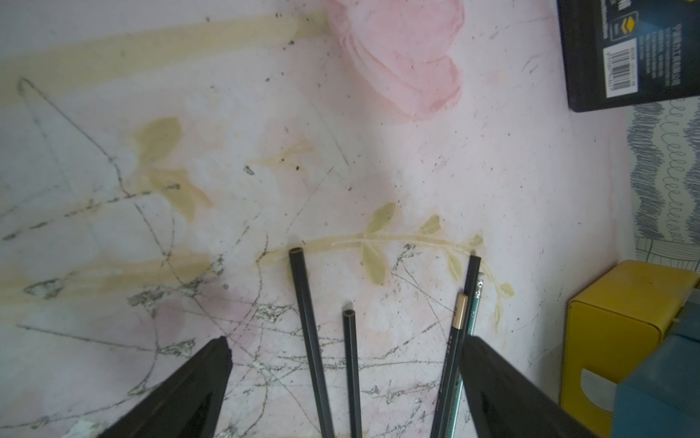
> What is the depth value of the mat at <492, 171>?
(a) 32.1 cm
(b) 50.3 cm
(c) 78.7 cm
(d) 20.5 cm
d
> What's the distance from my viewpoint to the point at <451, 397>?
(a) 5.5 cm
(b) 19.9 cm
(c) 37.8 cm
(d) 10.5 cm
b
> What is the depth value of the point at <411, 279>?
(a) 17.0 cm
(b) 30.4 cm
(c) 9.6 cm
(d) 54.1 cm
a
